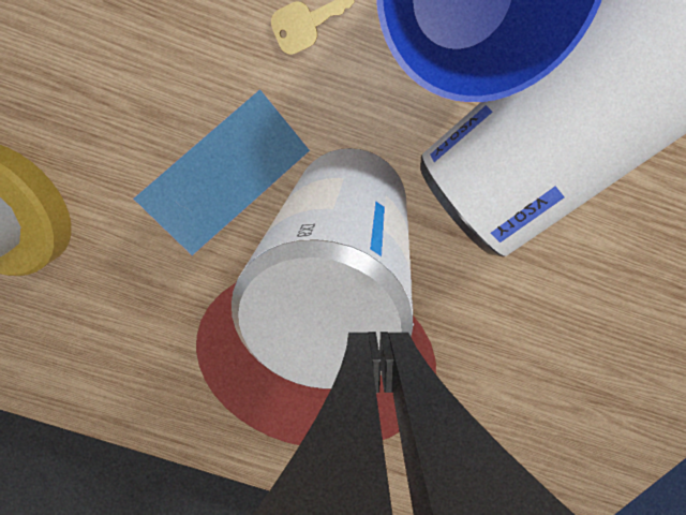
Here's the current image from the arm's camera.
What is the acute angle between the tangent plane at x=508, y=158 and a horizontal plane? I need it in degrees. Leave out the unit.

29

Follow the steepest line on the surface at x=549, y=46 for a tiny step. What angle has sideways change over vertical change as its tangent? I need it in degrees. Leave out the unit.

6

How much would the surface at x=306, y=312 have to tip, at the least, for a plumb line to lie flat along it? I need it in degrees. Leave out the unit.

90

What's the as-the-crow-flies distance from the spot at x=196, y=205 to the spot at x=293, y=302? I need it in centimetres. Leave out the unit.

12

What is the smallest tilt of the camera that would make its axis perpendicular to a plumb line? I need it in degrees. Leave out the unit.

60

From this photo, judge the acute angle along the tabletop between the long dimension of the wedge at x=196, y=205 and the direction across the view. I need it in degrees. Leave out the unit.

39

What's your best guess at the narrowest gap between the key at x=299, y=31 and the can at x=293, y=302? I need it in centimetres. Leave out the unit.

5

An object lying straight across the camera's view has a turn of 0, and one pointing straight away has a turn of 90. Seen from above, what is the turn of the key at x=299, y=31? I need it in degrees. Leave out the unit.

22

